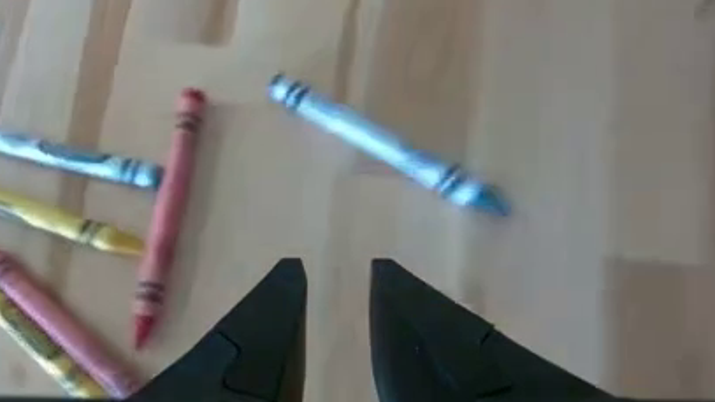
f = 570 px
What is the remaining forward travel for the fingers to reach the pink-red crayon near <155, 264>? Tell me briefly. Roughly 7.7 cm.
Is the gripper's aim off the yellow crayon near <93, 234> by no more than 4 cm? no
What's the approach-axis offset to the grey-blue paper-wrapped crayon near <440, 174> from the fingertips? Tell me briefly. Approximately 8.2 cm.
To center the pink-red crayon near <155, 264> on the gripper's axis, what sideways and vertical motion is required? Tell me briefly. The gripper should go 5.6 cm left and 3.5 cm down.
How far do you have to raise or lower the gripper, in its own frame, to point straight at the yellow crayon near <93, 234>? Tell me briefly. The gripper should go 2.8 cm down.
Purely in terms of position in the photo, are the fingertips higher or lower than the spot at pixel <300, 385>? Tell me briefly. The fingertips are higher in the photo.
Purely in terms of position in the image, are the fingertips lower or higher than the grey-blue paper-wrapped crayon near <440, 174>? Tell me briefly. The fingertips are lower in the image.
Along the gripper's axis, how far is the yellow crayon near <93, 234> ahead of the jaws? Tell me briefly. About 8.5 cm.
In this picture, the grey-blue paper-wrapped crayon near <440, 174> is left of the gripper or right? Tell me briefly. Right!
